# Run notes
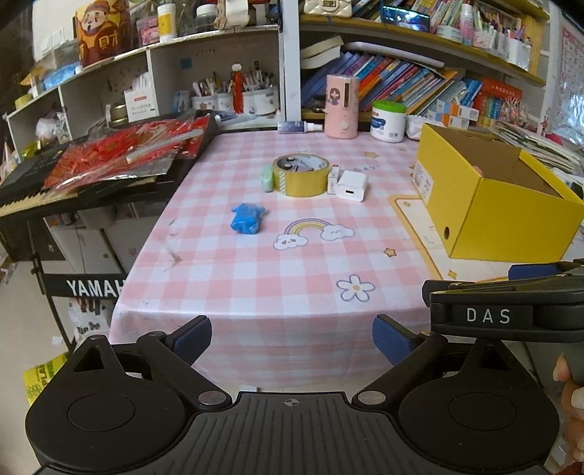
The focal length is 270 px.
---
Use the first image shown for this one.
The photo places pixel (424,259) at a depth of 12 in.
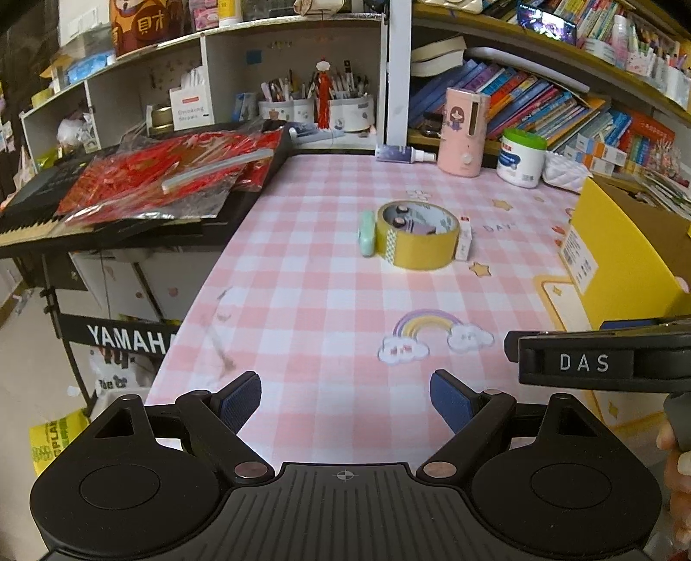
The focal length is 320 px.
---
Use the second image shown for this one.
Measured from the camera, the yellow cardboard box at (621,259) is 9 in away.
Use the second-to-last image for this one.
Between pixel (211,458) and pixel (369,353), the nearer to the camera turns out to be pixel (211,458).
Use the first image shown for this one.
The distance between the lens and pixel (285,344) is 11 in.
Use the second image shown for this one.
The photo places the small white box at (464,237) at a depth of 13 in.
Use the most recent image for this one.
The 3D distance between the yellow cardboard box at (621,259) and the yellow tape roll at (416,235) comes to 8 in.
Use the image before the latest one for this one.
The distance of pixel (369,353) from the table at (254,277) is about 6 in.
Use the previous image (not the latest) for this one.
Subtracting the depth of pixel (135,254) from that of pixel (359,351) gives -31 in.
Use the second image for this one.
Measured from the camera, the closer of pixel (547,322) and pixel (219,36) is pixel (547,322).
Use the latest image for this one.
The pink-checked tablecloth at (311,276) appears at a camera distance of 13 in.
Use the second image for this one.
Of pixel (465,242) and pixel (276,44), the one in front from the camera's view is pixel (465,242).
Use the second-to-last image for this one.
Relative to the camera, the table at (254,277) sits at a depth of 12 in.
